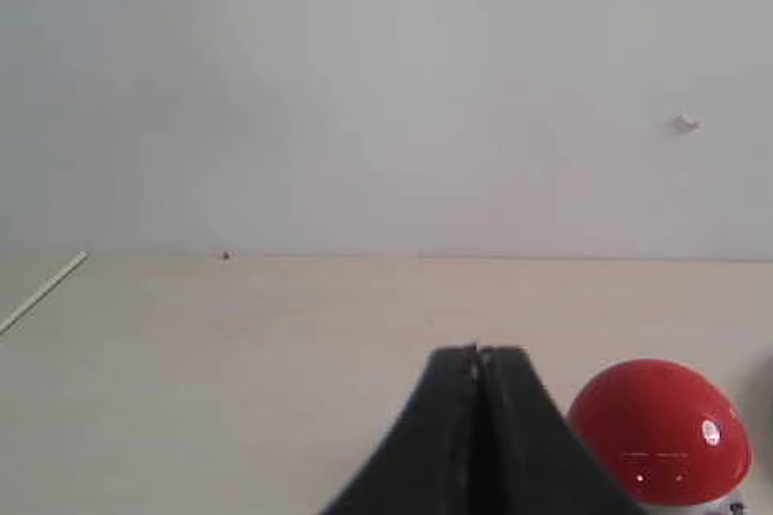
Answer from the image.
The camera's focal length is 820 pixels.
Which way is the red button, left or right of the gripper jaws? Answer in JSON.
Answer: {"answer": "right"}
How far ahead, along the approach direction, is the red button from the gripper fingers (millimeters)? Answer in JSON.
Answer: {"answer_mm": 229}
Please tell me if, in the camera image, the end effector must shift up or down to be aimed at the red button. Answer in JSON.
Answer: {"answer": "down"}
